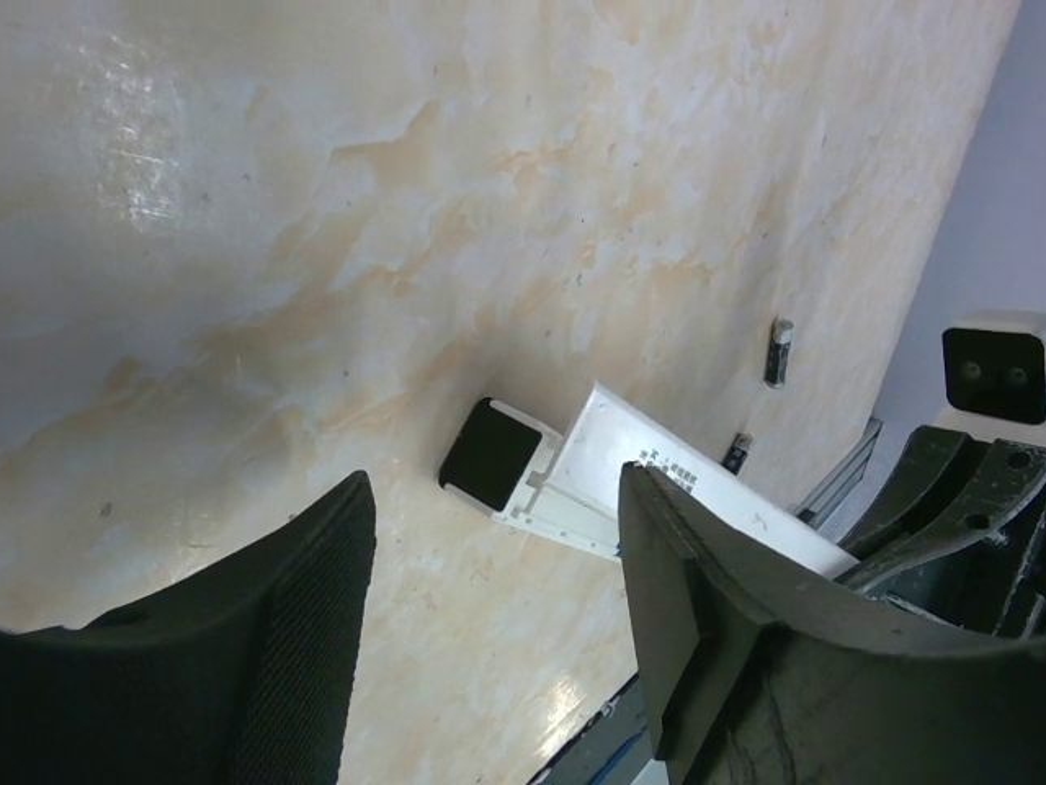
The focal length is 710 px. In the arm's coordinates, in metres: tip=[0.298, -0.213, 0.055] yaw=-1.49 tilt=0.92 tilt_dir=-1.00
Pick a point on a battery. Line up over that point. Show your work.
Battery: at (782, 334)
Spot straight below the gripper: (378, 418)
Gap right in the image ~ 0.262 m
Gap up in the image ~ -0.059 m, after correcting for the viewing angle (in raw pixels, the point is above the landing spot)
Image right, in the arm's axes = (cos(yaw), sin(yaw)) = (cos(-1.49), sin(-1.49)) = (0.081, -0.997)
Image up, in the arm's axes = (-sin(yaw), cos(yaw)) = (0.997, 0.081)
Move = gap right * image right + gap up * image up = 0.262 * (0.081, -0.997) + (-0.059) * (0.997, 0.081) = (-0.038, -0.266) m
Goal = tip + move = (0.298, -0.213) + (-0.038, -0.266) = (0.260, -0.479) m
Distance to move = sqrt((-0.038)**2 + (-0.266)**2) = 0.269 m
Lined up to begin with (within 0.02 m)? 0.269 >= 0.02, so no
